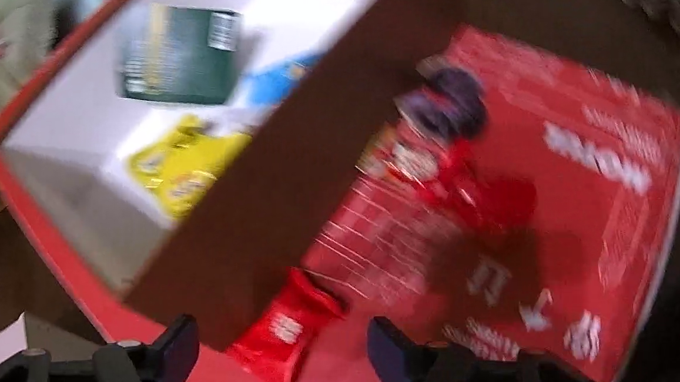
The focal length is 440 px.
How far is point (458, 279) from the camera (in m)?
0.259
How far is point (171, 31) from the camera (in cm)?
36.6
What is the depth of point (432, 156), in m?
0.289
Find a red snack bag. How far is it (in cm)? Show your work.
Location: (268, 351)
Edges: (254, 373), (321, 289)
Apparent span = sqrt((321 - 254)^2 + (373 - 289)^2) = 107 px
Physical span: about 7.0 cm
Depth = focal length * physical span / apparent span = 440 * 7.0 / 107 = 28.8 cm
